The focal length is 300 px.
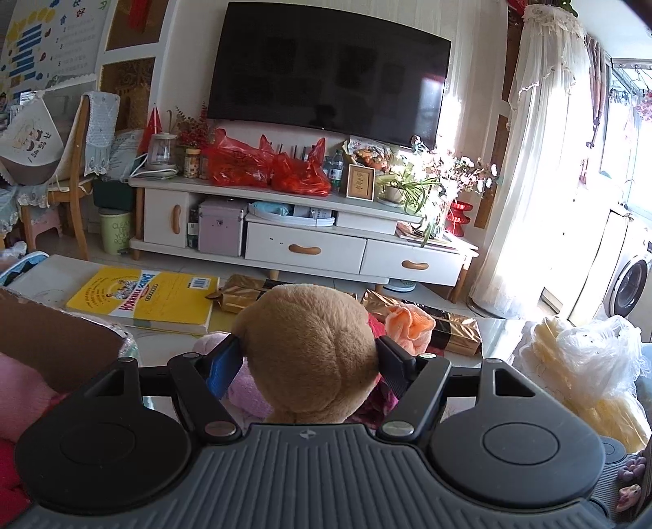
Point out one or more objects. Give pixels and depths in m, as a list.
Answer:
- plush bear [309,350]: 0.117 m

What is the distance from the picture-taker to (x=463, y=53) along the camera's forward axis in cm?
124.3

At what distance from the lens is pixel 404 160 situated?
1524 mm

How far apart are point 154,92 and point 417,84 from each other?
57.06 inches

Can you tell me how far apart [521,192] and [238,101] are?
1.486 meters

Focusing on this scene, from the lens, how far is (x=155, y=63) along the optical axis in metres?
1.259

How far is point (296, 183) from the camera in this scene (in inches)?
51.86

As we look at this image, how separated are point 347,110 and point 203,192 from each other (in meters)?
0.819

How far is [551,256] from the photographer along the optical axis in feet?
4.161

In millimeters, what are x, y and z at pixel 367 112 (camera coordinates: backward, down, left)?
(-1387, -796, -290)

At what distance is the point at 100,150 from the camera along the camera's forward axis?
1213 millimetres

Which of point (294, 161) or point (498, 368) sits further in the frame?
point (294, 161)

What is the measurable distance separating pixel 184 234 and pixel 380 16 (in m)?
1.575

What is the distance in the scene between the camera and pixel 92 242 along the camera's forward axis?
1502 mm

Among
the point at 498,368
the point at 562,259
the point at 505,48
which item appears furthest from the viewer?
the point at 562,259

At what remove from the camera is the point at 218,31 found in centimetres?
121.6

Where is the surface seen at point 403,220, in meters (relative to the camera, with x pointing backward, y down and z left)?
(-1.367, -0.222, -0.434)

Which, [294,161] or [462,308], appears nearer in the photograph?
[294,161]
